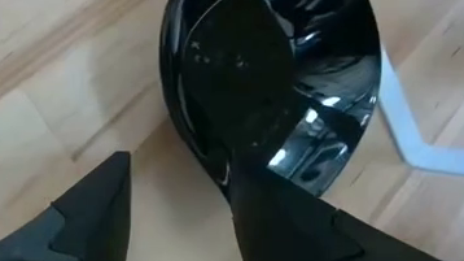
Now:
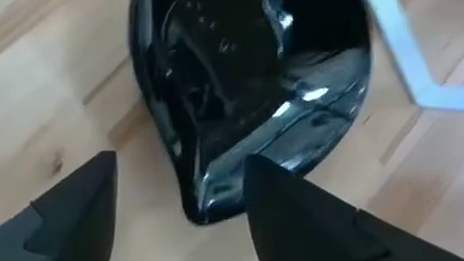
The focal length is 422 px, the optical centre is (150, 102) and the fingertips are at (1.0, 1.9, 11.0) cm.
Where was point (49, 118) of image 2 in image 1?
[38, 172]
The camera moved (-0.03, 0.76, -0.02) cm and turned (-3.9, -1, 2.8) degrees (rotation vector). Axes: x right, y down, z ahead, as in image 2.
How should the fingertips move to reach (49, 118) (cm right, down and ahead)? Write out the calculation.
Same point in image 1: (38, 172)
Lens distortion: small
Without the rotation = (38, 172) rotated by (3.9, 1, -2.8) degrees = (50, 148)
Shift in y = 148 − 118 = 30 px
Pixels from centre = 148 − 102 = 46 px
Depth = (focal length × move down − pixels from centre × move ahead) / shift = (422 × 0.76 − 46 × (-0.02)) / 30 = (320.72 − (-0.92)) / 30 = 321.64 / 30 = 10.7 cm
Right of the camera = (x − centre x) × depth / focal length = (49 − 150) × 10.7 / 422 = -2.6 cm
Down from the camera = (y − centre y) × depth / focal length = (118 − 102) × 10.7 / 422 = 0.4 cm
Offset = (right, down, depth) − fingertips = (-2.6, 0.4, 10.7) − (1.0, 1.9, 11.0) = (-3.6, -1.5, -0.3) cm
Between the fingers? maybe
